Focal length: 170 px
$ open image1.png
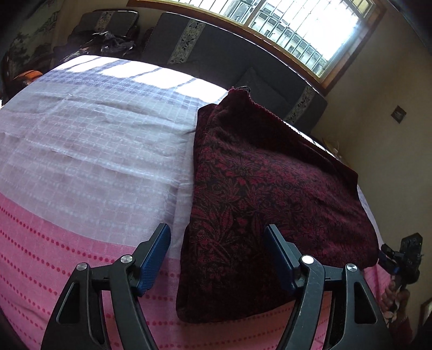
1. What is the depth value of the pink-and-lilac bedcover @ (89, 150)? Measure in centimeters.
13.7
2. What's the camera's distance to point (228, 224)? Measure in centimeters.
11.6
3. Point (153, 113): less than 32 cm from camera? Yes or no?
yes
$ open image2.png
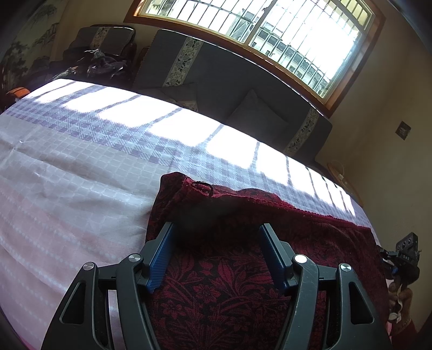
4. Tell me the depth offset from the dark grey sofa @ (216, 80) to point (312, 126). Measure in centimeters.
19.4
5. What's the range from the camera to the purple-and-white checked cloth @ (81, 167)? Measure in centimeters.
13.5
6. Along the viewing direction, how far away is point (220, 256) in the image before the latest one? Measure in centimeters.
10.1
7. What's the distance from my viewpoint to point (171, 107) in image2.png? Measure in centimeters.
32.1
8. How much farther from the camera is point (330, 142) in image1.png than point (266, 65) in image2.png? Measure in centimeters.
38.7
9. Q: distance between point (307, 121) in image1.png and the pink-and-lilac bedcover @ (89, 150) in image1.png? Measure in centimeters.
153.8
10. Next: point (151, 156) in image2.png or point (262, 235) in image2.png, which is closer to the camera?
point (262, 235) in image2.png
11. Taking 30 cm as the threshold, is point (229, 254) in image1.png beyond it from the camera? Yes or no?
no
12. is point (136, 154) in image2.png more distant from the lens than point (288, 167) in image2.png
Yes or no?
no
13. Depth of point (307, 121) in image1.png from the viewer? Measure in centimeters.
124.6
